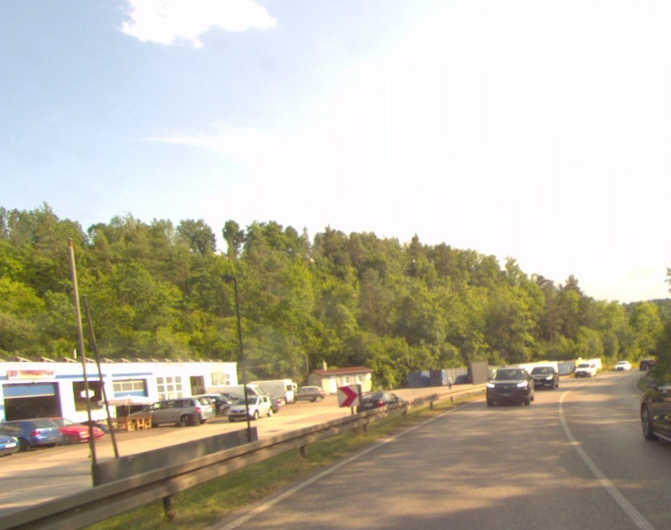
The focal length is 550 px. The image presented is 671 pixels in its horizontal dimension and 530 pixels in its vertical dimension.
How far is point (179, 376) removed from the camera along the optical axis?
4805 centimetres

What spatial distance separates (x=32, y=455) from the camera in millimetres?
26179

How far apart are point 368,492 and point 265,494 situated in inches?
55.6

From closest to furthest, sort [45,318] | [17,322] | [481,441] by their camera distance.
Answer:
[481,441] < [17,322] < [45,318]

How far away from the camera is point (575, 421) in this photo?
49.1 feet

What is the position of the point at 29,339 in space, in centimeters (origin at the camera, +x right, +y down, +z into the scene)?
(-3450, 991, 7685)

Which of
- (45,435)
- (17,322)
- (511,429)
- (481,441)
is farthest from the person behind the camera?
(17,322)

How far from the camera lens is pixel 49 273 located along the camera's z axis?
92.5 meters

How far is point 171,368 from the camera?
47.3m

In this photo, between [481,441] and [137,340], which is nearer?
[481,441]

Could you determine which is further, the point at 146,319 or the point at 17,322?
the point at 146,319

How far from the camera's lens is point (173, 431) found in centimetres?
3353

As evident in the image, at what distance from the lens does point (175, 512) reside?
6.28m

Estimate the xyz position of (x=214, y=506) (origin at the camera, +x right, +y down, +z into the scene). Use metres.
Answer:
(-1.45, 3.03, 7.08)

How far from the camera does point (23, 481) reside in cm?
1828

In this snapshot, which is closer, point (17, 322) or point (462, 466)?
point (462, 466)

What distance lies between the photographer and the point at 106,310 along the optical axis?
82488 millimetres

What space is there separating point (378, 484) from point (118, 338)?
263ft

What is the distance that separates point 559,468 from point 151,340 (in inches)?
3162

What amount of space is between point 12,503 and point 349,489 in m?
9.67

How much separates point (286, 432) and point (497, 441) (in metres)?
15.2

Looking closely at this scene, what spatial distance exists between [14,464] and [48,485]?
27.4 feet

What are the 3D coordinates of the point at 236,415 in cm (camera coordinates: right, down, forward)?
(-578, 956, 3630)
